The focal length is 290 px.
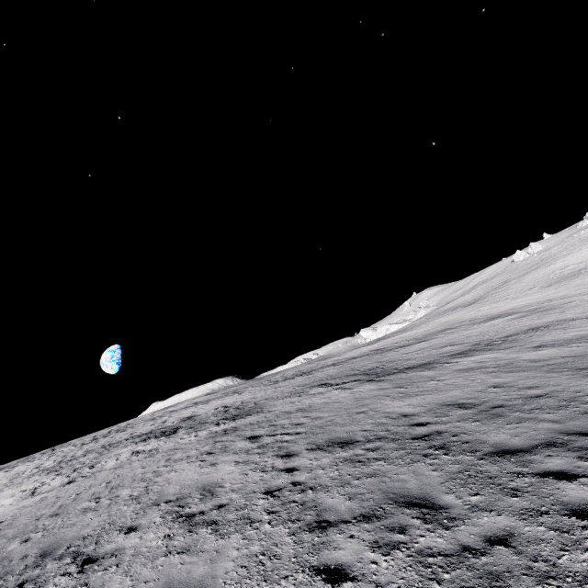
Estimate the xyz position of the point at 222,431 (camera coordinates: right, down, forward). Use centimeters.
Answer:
(-383, 739, 1582)

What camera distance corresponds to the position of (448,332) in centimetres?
3291

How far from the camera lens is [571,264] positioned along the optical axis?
46.5m

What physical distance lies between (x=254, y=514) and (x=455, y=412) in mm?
6632

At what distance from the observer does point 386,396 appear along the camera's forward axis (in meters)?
13.5

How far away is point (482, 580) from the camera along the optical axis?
137 inches

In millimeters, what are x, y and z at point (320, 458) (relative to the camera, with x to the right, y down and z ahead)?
(742, 4672, 8328)

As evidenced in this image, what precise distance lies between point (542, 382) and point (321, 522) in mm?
9225

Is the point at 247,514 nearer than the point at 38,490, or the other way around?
the point at 247,514

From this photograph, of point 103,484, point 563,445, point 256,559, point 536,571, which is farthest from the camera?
point 103,484

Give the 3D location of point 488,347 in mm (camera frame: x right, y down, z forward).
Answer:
(12568, 3476, 19016)

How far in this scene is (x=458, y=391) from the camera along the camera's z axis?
446 inches

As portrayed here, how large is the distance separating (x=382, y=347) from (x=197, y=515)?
113 ft

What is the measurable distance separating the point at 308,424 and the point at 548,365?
1003cm

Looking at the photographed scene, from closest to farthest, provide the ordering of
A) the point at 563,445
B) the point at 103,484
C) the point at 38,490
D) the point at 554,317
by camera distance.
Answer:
1. the point at 563,445
2. the point at 103,484
3. the point at 38,490
4. the point at 554,317

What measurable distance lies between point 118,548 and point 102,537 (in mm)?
1265

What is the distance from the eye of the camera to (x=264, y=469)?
8.68 m

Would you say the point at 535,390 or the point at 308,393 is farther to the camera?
the point at 308,393

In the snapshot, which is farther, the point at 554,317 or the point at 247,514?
the point at 554,317

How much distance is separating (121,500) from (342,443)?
753 cm

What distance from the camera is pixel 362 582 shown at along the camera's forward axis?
391cm

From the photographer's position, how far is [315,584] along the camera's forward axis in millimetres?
4070

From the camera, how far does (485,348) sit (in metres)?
19.0
